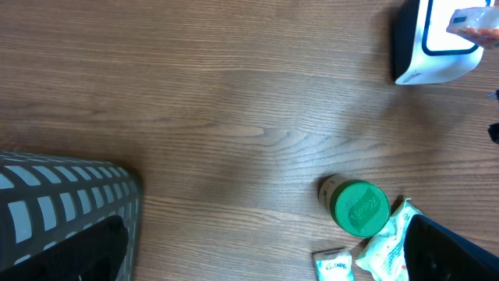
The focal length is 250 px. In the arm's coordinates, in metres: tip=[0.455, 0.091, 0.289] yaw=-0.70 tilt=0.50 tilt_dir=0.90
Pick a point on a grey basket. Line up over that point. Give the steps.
Grey basket: at (63, 192)
Spot straight below the gripper: (252, 171)
Offset right in the picture ≈ -0.149 m
Offset up in the picture ≈ -0.004 m
Picture right, in the arm's axes = (cos(yaw), sin(yaw)) = (cos(-0.70), sin(-0.70)) = (0.765, -0.644)
Picture up, in the arm's axes = (-sin(yaw), cos(yaw)) = (0.644, 0.765)
Move = offset right × picture right + offset up × picture up = -0.149 × (0.765, -0.644) + (-0.004) × (0.644, 0.765) = (-0.117, 0.093) m
Target = tip + move = (0.455, 0.091) + (-0.117, 0.093) = (0.338, 0.184) m
Length of the move = √((-0.117)² + 0.093²) = 0.149 m
Already lined up (within 0.02 m)? 0.149 ≥ 0.02, so no
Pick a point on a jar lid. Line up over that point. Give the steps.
Jar lid: at (361, 211)
Spot straight below the gripper: (252, 171)
Offset right in the picture ≈ 0.129 m
Offset up in the picture ≈ -0.039 m
Picture right, in the arm's axes = (cos(yaw), sin(yaw)) = (cos(-0.70), sin(-0.70)) = (0.765, -0.644)
Picture up, in the arm's axes = (-sin(yaw), cos(yaw)) = (0.644, 0.765)
Move = offset right × picture right + offset up × picture up = 0.129 × (0.765, -0.644) + (-0.039) × (0.644, 0.765) = (0.074, -0.113) m
Target = tip + move = (0.455, 0.091) + (0.074, -0.113) = (0.529, -0.022) m
Length of the move = √(0.074² + (-0.113)²) = 0.135 m
Already lined up (within 0.02 m)? 0.135 ≥ 0.02, so no
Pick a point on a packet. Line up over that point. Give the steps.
Packet: at (333, 260)
Spot straight below the gripper: (252, 171)
Offset right in the picture ≈ 0.115 m
Offset up in the picture ≈ -0.120 m
Picture right, in the arm's axes = (cos(yaw), sin(yaw)) = (cos(-0.70), sin(-0.70)) = (0.765, -0.644)
Picture up, in the arm's axes = (-sin(yaw), cos(yaw)) = (0.644, 0.765)
Move = offset right × picture right + offset up × picture up = 0.115 × (0.765, -0.644) + (-0.120) × (0.644, 0.765) = (0.011, -0.166) m
Target = tip + move = (0.455, 0.091) + (0.011, -0.166) = (0.466, -0.075) m
Length of the move = √(0.011² + (-0.166)²) = 0.166 m
Already lined up (within 0.02 m)? 0.166 ≥ 0.02, so no
